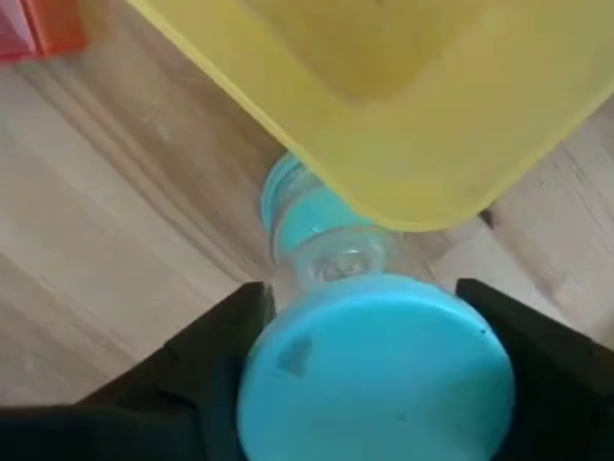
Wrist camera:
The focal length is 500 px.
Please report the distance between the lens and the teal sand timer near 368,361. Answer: 3 in.
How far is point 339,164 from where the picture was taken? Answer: 4 in.
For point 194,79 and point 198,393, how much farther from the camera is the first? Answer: 3 in.
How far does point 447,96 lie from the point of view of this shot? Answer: 6 in.
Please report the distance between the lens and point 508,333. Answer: 3 in.
